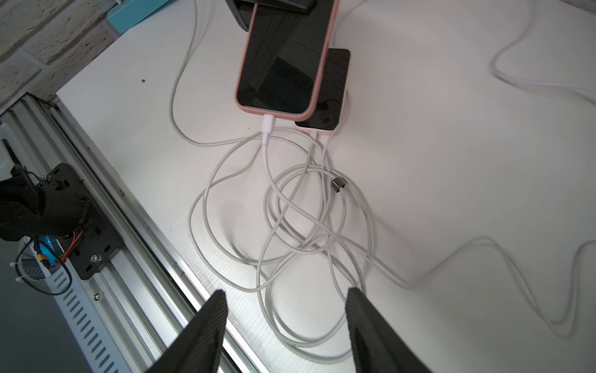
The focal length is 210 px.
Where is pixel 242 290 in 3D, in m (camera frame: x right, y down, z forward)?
(-0.063, 0.138, 0.287)

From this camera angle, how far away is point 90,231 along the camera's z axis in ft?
1.074

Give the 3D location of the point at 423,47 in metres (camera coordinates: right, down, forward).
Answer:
(0.238, -0.220, 0.365)

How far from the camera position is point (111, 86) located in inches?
16.78

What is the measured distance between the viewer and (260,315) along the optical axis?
10.88 inches

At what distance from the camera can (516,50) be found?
341mm

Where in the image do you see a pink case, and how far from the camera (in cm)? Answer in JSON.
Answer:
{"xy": [284, 61], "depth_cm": 17.2}

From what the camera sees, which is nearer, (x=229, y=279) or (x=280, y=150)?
(x=229, y=279)

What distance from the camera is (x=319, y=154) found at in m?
0.332

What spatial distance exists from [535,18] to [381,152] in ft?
1.154

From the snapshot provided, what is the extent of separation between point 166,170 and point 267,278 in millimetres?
236

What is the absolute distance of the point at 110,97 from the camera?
419mm

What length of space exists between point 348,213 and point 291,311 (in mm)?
145

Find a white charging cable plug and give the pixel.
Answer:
[268, 124]

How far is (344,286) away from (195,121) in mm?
346

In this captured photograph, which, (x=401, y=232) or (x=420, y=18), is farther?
(x=420, y=18)

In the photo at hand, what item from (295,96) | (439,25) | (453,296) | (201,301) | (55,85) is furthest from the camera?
(55,85)

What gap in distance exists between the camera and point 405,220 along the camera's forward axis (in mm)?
287

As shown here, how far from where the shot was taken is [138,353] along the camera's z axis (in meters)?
0.277
